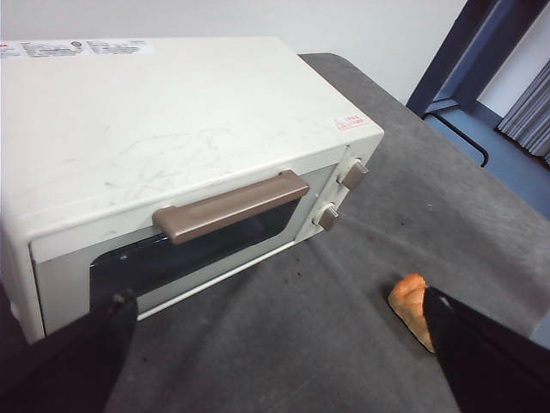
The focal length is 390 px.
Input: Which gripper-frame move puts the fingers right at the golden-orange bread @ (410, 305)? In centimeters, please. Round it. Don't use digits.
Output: right by seventeen centimetres, then down by twenty-two centimetres, then forward by thirty-two centimetres
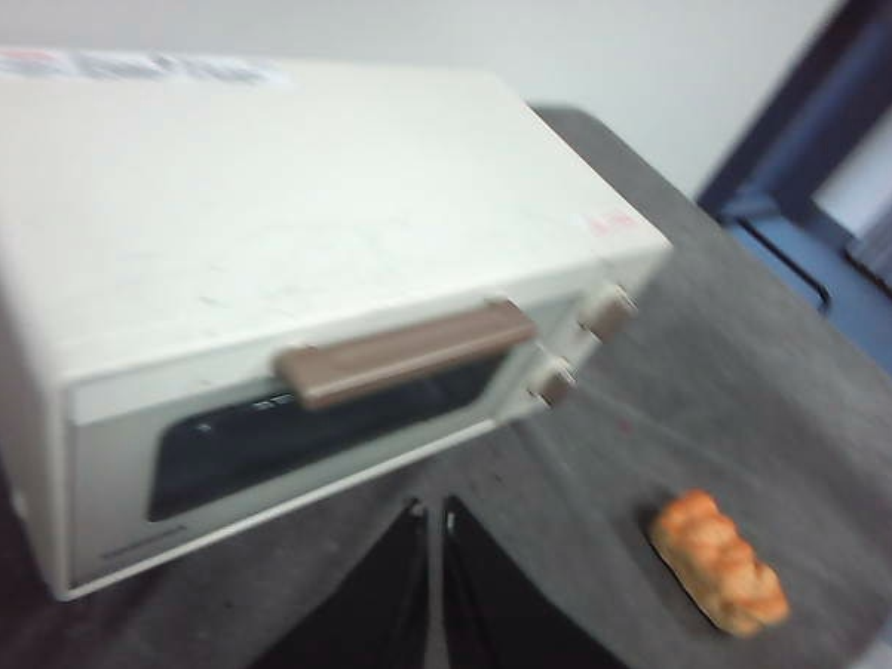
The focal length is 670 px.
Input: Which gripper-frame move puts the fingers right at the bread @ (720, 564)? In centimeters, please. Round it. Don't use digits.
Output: right by twenty centimetres, then down by twenty-four centimetres, then forward by thirty centimetres
